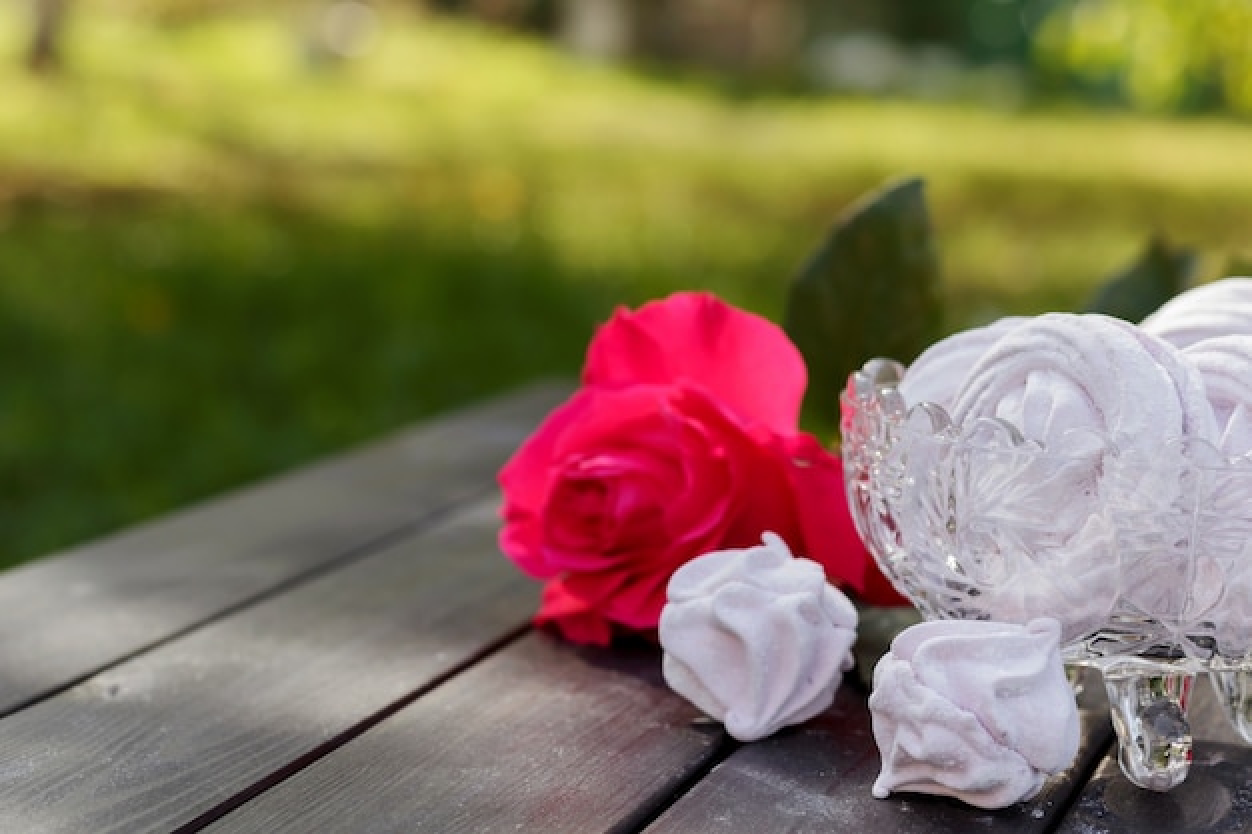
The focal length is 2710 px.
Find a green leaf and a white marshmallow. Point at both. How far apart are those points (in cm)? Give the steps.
Green leaf: pixel (865, 295), depth ~ 65.9 cm
White marshmallow: pixel (757, 637), depth ~ 56.6 cm
Offset across the image ~ 8.2 cm
Depth offset = 65.9 - 56.6 = 9.3 cm
Distance = sqrt(offset across the image**2 + depth offset**2) = sqrt(8.2**2 + 9.3**2) = 12.4 cm
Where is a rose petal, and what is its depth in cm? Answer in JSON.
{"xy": [703, 357], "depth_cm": 62.7}
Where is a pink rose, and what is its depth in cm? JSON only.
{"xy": [673, 469], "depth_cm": 61.4}
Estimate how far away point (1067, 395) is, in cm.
53.8
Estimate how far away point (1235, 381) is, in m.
0.54
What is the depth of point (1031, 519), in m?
0.54
